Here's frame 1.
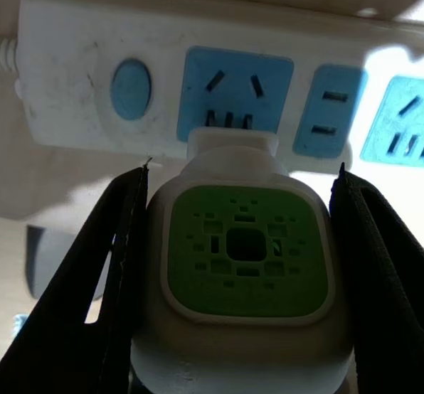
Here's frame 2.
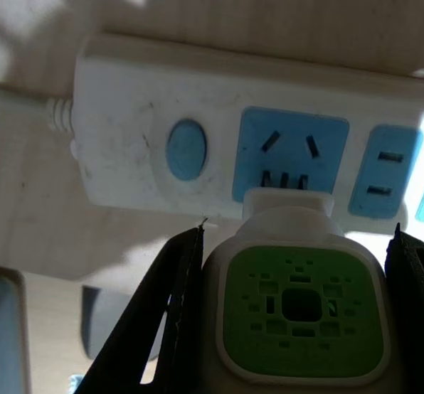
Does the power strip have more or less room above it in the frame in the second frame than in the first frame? more
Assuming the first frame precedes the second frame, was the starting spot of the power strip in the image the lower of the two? no
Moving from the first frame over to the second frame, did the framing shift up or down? up
